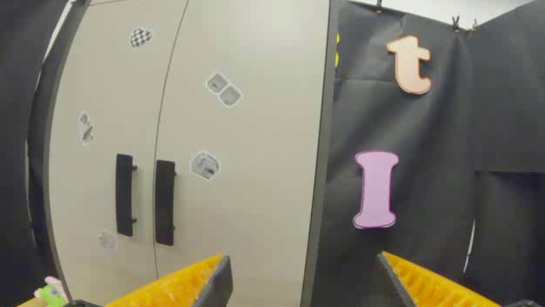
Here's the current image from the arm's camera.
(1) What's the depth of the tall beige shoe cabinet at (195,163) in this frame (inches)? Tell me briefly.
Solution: The tall beige shoe cabinet at (195,163) sits about 17.0 in away.
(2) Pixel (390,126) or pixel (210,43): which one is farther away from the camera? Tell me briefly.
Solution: Pixel (390,126) is the farther one.
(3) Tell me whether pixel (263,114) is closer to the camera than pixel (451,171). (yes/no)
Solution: Yes.
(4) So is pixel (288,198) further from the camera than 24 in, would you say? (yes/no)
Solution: No.
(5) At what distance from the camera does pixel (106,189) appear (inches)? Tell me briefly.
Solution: 17.0 in.
